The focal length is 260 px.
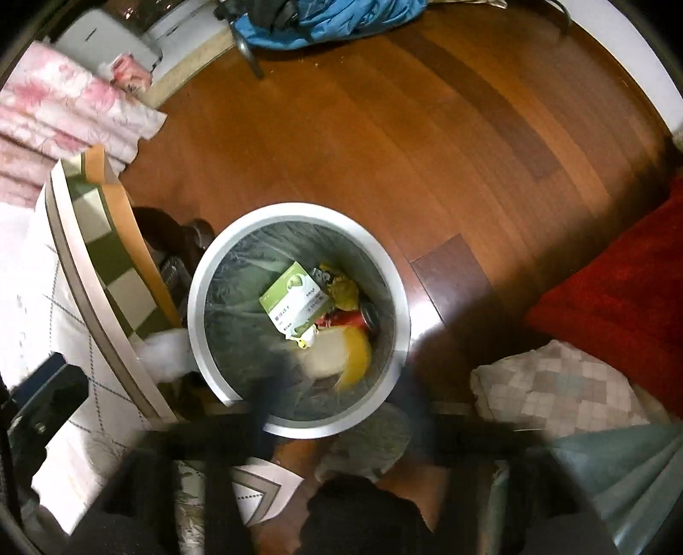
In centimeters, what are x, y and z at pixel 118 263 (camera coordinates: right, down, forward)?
(-33.4, -3.9, 29.4)

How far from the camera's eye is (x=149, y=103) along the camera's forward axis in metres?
0.731

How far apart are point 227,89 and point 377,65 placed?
484 millimetres

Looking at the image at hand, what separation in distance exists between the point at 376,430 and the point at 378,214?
420 millimetres

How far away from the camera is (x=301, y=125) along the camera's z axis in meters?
0.558

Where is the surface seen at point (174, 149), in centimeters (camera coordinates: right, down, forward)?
(-54.5, -46.5, 65.6)

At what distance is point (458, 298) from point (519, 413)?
1.077 feet

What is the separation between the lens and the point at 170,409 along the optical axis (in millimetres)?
267

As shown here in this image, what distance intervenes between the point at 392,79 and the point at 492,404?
0.722m

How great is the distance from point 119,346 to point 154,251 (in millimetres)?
344

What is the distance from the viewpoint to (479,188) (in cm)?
46.9

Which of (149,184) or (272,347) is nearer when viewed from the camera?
(272,347)

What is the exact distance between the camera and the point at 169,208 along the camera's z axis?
0.644 m

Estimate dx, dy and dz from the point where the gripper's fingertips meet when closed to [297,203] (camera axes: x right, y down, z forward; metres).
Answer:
(-0.043, -0.124, 0.129)

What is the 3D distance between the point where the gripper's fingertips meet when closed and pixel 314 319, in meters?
0.278

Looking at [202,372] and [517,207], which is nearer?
[202,372]

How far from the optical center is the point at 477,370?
293mm

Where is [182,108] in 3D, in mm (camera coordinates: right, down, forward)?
(-577, -667, 668)

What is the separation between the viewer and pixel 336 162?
21.14 inches

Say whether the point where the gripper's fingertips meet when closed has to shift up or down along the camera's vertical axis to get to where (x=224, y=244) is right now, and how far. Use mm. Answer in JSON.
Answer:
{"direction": "up", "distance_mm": 87}

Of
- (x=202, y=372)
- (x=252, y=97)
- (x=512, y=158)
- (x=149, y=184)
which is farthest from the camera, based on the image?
(x=149, y=184)

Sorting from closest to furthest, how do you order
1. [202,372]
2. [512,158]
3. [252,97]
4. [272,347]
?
[202,372], [272,347], [512,158], [252,97]

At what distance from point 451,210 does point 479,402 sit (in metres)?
0.375

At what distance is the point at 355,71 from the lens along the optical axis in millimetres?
531

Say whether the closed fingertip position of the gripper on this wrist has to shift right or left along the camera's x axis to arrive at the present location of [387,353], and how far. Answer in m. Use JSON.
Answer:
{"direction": "right", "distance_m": 0.048}

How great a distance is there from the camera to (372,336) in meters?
0.422
